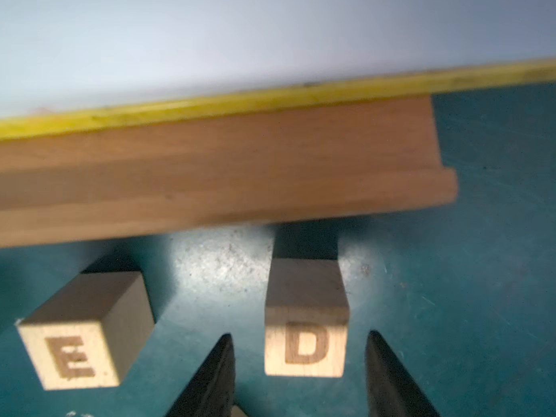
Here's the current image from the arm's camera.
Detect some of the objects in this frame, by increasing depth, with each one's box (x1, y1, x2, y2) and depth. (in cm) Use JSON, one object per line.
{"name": "wooden letter block", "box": [265, 258, 349, 377], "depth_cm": 9.3}
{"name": "wooden letter block", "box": [17, 272, 154, 390], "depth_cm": 9.8}

